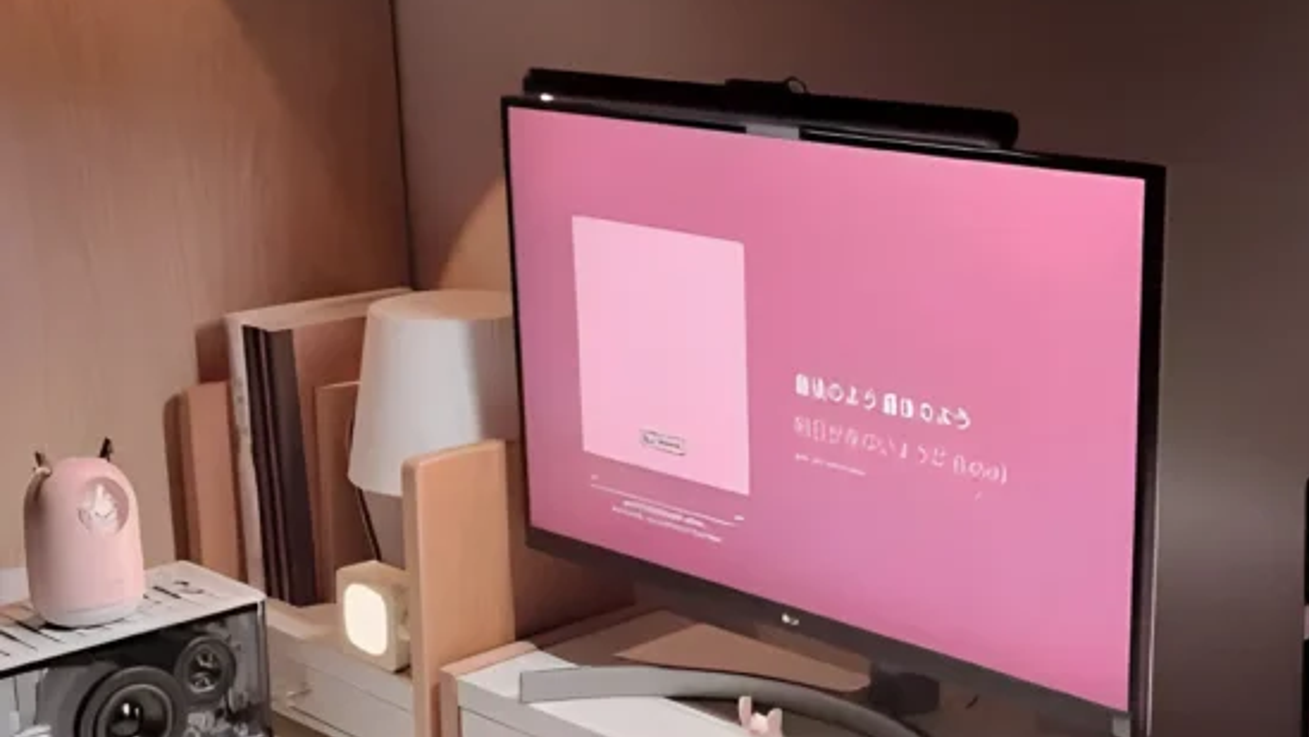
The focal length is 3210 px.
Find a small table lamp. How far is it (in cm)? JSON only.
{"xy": [427, 392], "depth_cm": 258.3}
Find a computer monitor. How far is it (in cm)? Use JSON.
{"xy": [847, 387], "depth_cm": 226.1}
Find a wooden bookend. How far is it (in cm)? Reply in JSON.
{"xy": [475, 585], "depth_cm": 253.2}
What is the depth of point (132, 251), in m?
2.76
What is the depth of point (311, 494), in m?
2.75
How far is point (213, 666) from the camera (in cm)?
254.9
